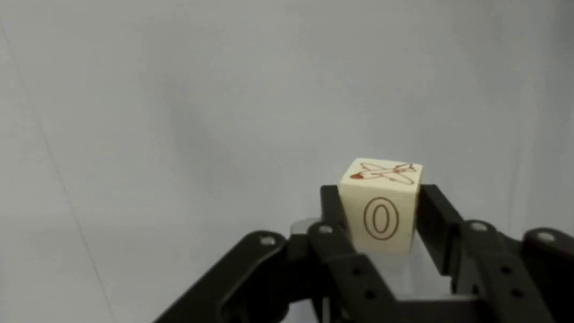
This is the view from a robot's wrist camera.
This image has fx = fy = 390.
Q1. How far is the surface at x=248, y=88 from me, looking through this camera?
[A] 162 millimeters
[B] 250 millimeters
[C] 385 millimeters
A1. [A] 162 millimeters

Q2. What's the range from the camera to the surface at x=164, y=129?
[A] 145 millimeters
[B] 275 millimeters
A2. [A] 145 millimeters

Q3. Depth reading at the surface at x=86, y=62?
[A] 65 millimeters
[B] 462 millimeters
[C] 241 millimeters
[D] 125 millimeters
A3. [D] 125 millimeters

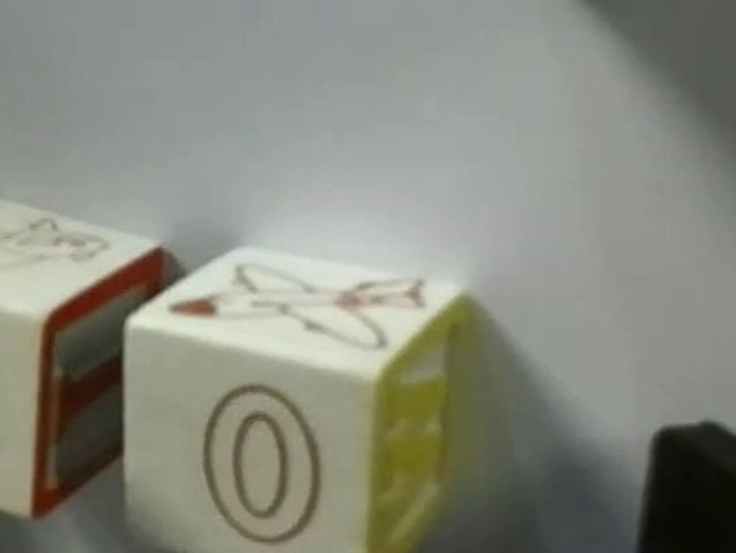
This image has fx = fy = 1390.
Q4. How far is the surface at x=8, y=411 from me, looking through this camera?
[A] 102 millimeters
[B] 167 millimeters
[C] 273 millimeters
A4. [B] 167 millimeters

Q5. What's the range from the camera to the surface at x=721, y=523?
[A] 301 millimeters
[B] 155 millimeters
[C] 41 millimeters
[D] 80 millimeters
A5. [B] 155 millimeters

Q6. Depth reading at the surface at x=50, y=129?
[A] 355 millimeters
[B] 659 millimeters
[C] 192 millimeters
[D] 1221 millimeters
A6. [C] 192 millimeters

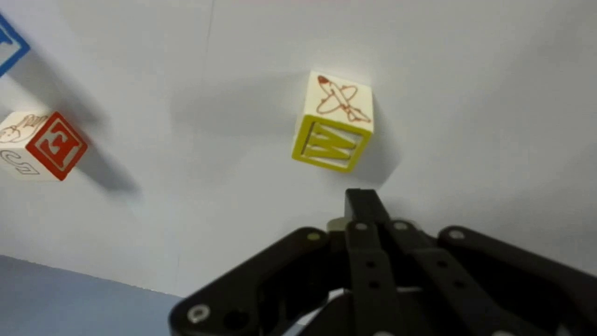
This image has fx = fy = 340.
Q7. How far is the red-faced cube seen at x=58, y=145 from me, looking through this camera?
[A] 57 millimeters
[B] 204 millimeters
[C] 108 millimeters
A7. [B] 204 millimeters

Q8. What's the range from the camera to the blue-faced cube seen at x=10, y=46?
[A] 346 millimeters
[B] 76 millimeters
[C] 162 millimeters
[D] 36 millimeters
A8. [C] 162 millimeters

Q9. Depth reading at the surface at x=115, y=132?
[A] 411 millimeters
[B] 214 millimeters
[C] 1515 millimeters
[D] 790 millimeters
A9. [B] 214 millimeters

